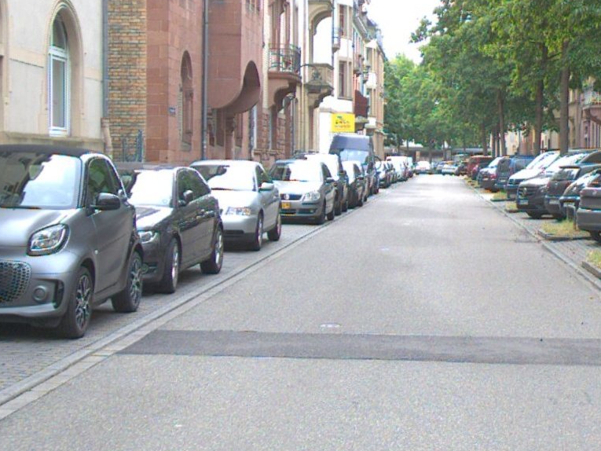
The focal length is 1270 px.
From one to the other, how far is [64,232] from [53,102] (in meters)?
11.5

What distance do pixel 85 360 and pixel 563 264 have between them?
1102cm

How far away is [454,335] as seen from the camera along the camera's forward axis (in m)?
11.3

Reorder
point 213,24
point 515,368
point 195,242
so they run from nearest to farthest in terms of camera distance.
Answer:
point 515,368 → point 195,242 → point 213,24

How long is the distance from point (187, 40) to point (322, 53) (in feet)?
133

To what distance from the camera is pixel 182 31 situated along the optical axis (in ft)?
101

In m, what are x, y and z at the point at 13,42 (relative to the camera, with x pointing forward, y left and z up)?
(18.86, 4.12, 2.53)

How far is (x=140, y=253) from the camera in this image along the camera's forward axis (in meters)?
13.1

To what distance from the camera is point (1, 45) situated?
18.4 meters

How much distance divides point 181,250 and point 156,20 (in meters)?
15.2

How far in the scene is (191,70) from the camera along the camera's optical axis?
3209cm

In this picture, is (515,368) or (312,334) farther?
(312,334)

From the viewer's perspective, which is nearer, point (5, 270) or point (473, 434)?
point (473, 434)

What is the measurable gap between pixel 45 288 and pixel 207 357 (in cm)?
159

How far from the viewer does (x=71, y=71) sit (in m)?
22.4

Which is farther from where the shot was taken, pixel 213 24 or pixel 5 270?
pixel 213 24

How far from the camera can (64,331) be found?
1081 centimetres

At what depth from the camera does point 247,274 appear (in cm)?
1719

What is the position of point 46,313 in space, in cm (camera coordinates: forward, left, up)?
(1062, 204, -67)

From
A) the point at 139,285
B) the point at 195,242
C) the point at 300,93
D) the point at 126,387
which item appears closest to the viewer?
the point at 126,387

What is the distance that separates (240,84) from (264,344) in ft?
76.3

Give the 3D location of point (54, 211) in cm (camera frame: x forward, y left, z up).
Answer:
(1097, 204, 12)

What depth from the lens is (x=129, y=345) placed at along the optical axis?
423 inches
